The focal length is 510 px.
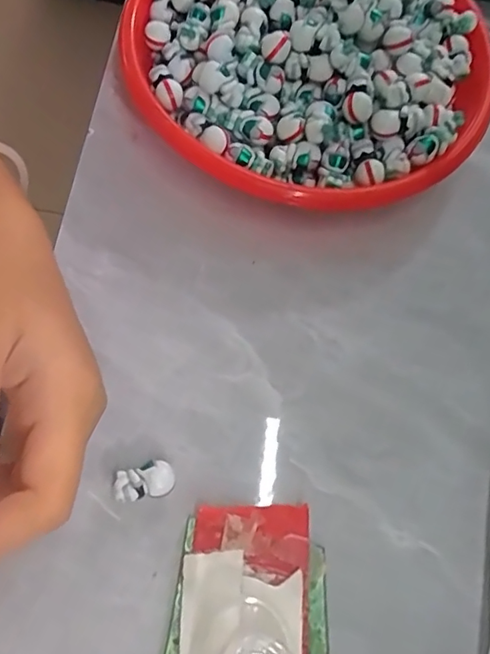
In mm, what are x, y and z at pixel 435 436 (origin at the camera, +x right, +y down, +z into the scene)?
(85, 49, 239)

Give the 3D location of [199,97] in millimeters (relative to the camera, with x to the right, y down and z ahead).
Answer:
(-23, -114, 247)

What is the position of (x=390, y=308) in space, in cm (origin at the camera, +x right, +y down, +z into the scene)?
(7.2, -0.9, 25.9)

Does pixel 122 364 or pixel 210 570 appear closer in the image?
pixel 210 570

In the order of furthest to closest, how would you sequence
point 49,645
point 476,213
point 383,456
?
point 476,213, point 383,456, point 49,645

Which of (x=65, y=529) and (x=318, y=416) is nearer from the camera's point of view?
(x=65, y=529)

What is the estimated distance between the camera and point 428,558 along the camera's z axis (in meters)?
0.22

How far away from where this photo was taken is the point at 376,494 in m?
0.23

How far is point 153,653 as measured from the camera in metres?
0.20

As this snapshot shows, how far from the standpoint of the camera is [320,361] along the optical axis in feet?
0.79

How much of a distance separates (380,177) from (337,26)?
7.6cm

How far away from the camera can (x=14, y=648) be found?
19.3cm

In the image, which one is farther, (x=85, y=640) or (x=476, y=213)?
(x=476, y=213)

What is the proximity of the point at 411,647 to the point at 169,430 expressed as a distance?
0.419 feet

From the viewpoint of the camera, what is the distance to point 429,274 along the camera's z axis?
0.872ft

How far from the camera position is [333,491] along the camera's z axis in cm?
22.7

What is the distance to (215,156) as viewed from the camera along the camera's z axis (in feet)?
0.77

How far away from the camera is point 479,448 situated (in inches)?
9.38

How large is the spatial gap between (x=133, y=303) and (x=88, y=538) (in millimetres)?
104

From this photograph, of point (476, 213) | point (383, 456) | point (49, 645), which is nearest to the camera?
point (49, 645)

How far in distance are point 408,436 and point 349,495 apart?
0.04 metres

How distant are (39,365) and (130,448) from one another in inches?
2.87
